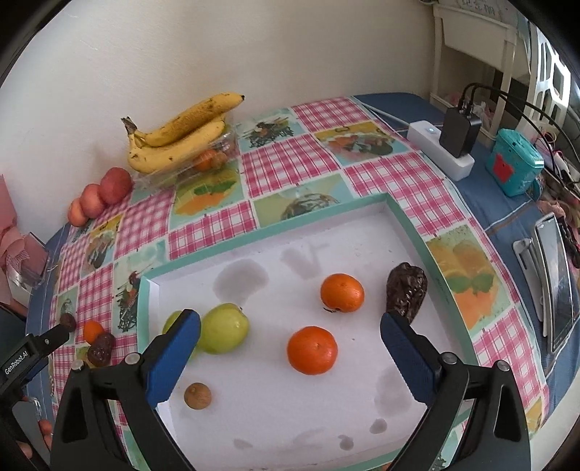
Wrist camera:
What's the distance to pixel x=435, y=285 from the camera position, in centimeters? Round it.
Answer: 17 centimeters.
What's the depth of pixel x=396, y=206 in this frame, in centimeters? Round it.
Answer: 20 centimeters.
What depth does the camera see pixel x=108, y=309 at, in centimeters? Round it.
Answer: 24 centimeters.
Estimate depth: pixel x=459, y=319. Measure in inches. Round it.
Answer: 5 inches.
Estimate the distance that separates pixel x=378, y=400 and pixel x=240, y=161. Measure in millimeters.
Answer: 357 millimeters.
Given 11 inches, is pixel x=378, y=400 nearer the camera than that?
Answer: Yes.
